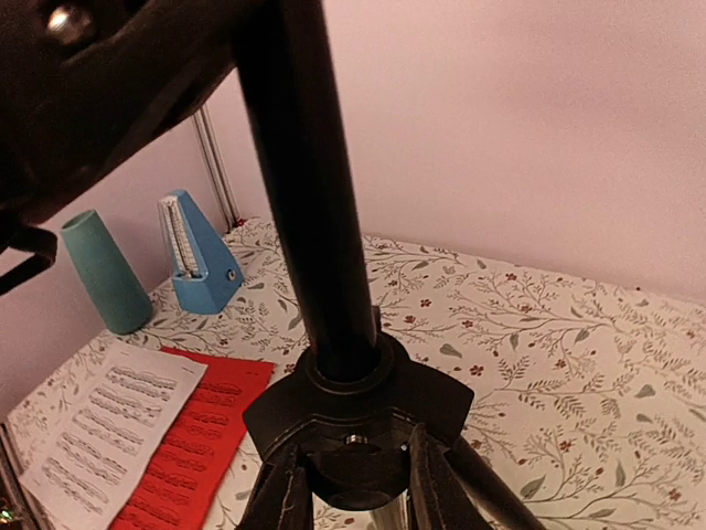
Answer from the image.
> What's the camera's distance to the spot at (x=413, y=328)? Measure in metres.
0.500
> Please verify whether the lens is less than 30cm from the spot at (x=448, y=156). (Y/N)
N
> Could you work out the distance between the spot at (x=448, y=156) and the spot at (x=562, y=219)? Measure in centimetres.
20.0
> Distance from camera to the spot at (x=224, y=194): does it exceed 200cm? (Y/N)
N
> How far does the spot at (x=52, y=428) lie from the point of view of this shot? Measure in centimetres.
40.4
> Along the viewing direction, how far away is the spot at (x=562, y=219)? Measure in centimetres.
50.5
